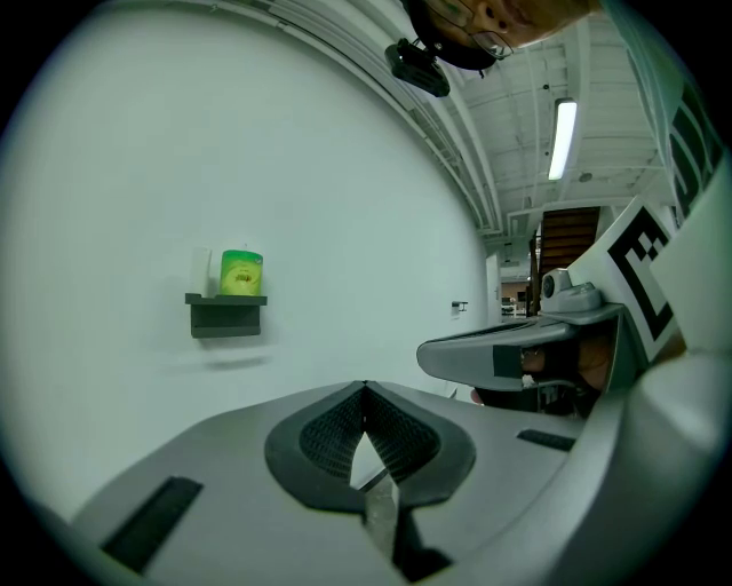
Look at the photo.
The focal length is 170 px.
How far from the camera would you say the holder at (224,315) is?
Answer:
13.8 inches
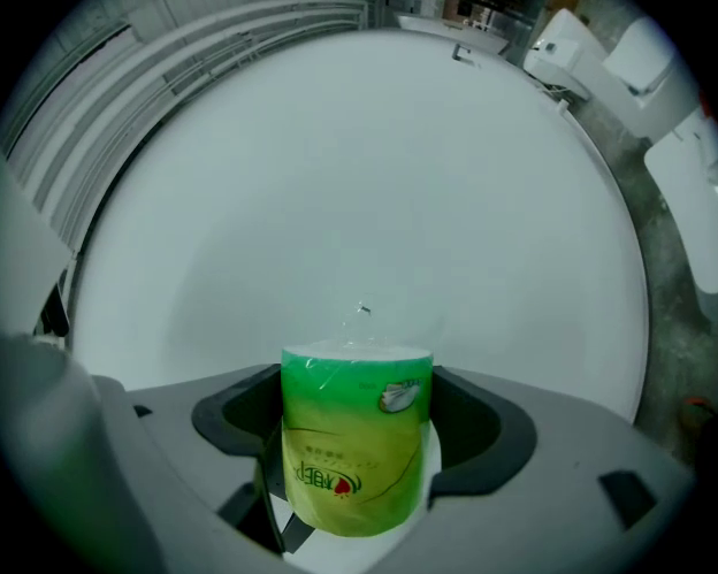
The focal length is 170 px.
How far from the camera would you say the green-wrapped new roll at (357,433) is?
Answer:
2.2 inches
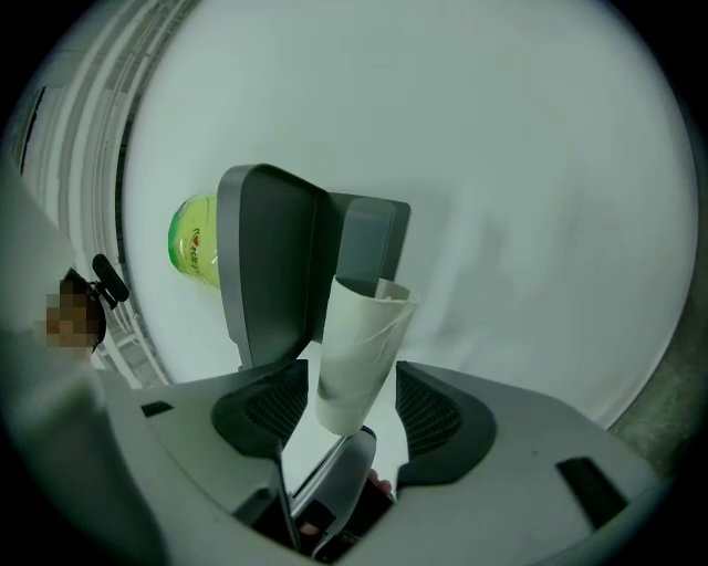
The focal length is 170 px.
How far from the camera would you say the tube at (360,355) is?
Answer:
2.8 inches
